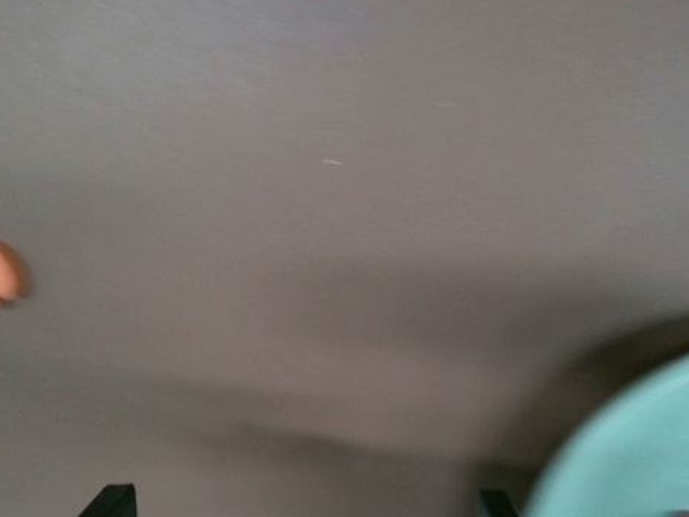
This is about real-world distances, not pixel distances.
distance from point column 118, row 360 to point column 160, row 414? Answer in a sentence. In the real scene, point column 118, row 360 and point column 160, row 414 are separated by 1 inch, point to point.
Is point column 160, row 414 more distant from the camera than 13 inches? No
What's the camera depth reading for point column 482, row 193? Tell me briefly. The depth of point column 482, row 193 is 8 inches.
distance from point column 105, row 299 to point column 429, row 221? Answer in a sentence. distance from point column 105, row 299 to point column 429, row 221 is roughly 5 inches
